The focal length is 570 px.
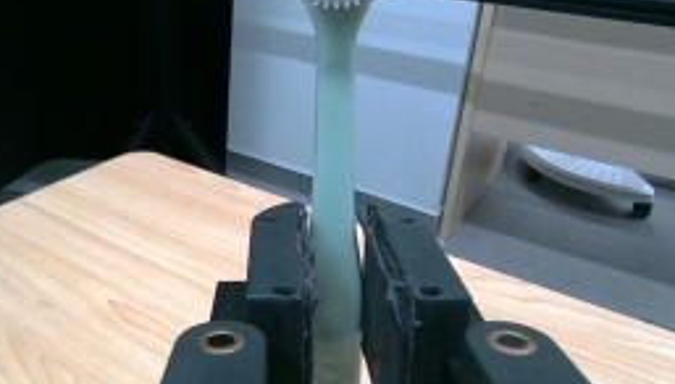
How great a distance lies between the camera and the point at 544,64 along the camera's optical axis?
140.9 cm

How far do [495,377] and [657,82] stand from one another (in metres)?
1.447

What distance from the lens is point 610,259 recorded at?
66.27 inches

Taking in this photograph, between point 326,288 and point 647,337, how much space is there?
0.341m

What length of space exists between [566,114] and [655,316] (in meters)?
0.544

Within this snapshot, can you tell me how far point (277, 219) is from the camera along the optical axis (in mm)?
102

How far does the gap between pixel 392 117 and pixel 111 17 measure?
0.817m

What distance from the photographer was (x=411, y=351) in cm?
7.7

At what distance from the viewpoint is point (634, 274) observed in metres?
1.628

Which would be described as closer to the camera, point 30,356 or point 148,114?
point 30,356

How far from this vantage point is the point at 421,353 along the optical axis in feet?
0.251

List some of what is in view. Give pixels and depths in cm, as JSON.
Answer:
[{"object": "pale green toothbrush", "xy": [334, 98], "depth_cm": 9.5}]

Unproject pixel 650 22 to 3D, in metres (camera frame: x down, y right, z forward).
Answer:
(-0.272, 0.499, 0.974)

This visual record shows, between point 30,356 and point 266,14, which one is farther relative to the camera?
point 266,14

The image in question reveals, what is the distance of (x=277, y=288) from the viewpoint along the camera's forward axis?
0.254 ft

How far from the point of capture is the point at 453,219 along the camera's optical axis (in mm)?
1679

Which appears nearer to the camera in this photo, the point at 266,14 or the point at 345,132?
the point at 345,132

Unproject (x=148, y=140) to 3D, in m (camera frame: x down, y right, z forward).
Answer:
(-0.143, -0.527, 1.553)
